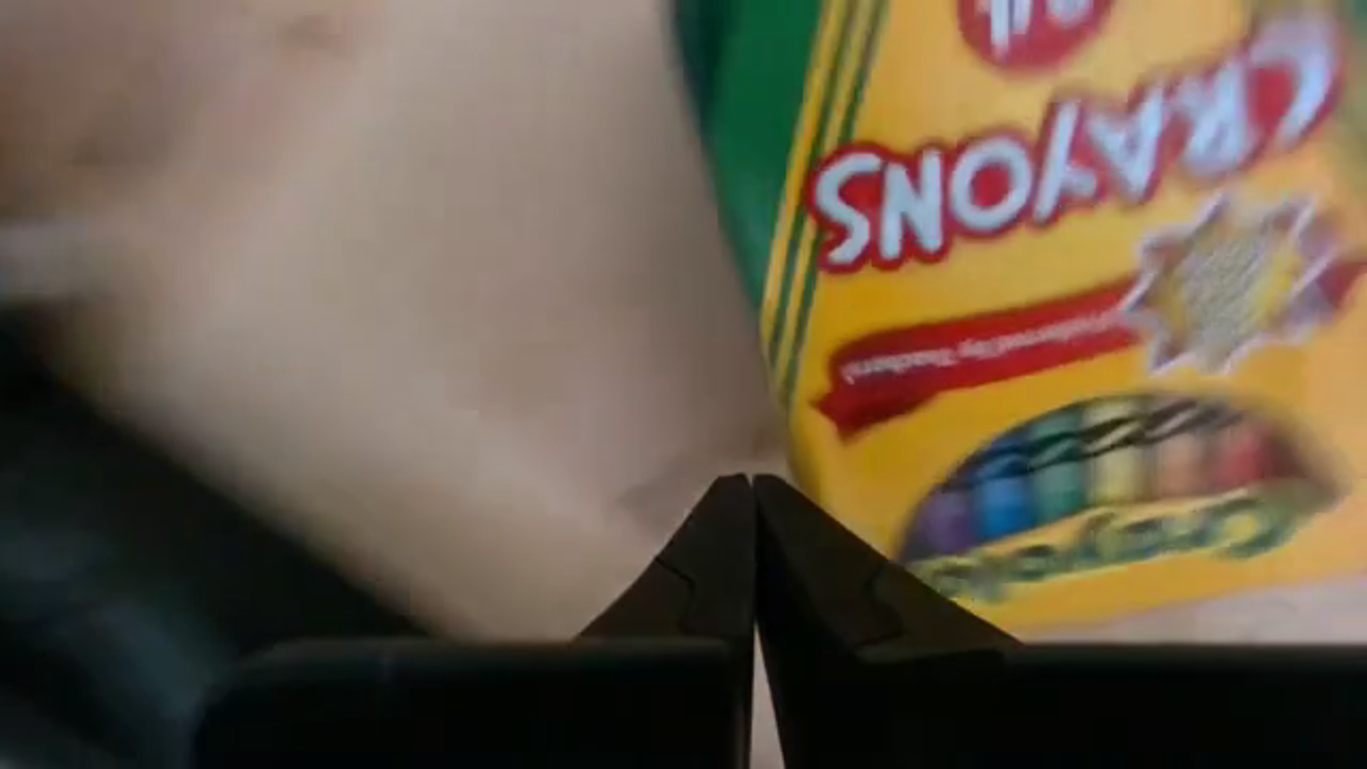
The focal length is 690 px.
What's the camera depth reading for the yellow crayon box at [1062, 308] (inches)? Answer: approximately 3.3in
